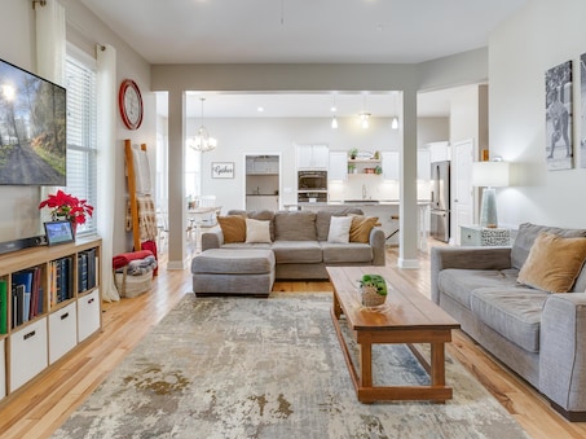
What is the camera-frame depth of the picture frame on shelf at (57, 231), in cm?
298.8
